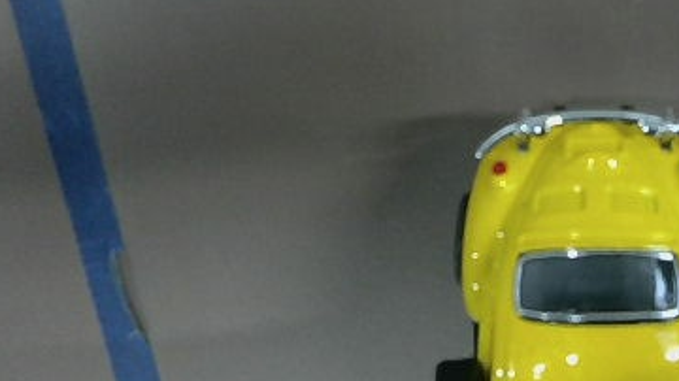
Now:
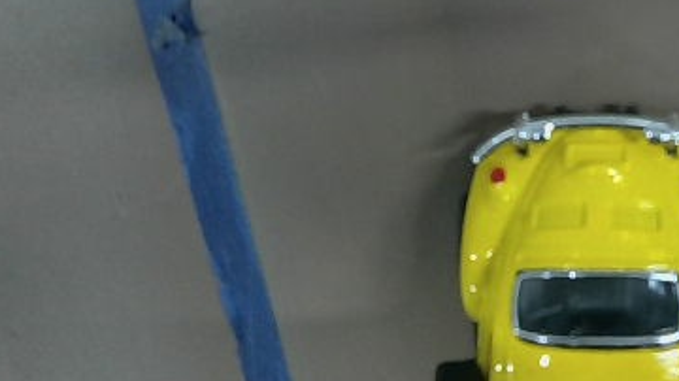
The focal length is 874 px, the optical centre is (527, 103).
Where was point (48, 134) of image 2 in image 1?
out of view
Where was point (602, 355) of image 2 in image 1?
moved
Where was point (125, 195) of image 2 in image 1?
out of view
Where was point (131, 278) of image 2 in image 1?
out of view
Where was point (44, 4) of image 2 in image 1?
out of view
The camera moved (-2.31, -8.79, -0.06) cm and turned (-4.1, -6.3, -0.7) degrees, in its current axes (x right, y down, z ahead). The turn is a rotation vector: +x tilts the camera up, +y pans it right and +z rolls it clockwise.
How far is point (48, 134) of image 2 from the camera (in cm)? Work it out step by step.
In image 1: out of view, so can't triangulate
Estimated depth: about 16.7 cm
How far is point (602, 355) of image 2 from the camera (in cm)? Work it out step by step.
In image 1: it moved, so can't triangulate
Estimated depth: about 13.2 cm
